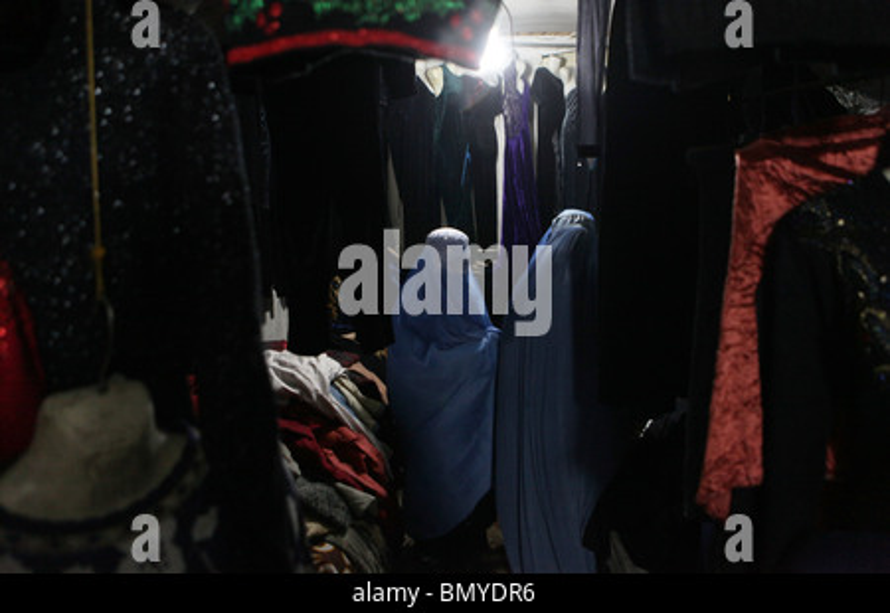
* **estimated width of the pleated burqa fabric at (554, 412):** 0.4 m
* **camera proximity the garment on hanger at (707, 295) vs the clothing stack on shelf:** The garment on hanger
* **the garment on hanger at (707, 295)–the pleated burqa fabric at (554, 412) distance:** 1.0 m
* **approx. length of the pleated burqa fabric at (554, 412):** 1.2 m
* **depth to the purple garment at (519, 169):** 4.2 m
* **the pleated burqa fabric at (554, 412) camera distance:** 2.8 m
